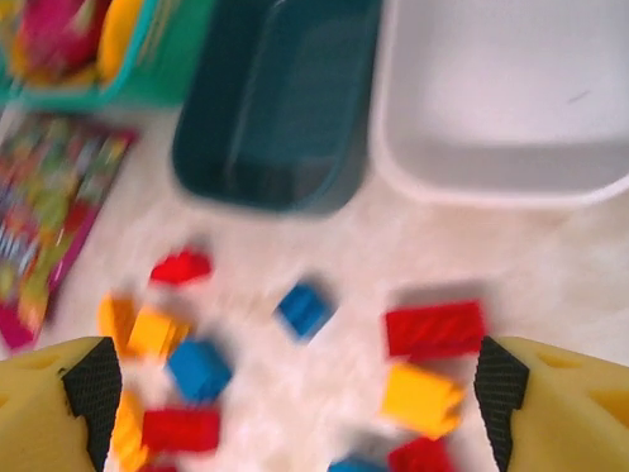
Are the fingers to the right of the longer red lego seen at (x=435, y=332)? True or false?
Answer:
false
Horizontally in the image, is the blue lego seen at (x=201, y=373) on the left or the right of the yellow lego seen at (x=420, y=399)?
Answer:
left
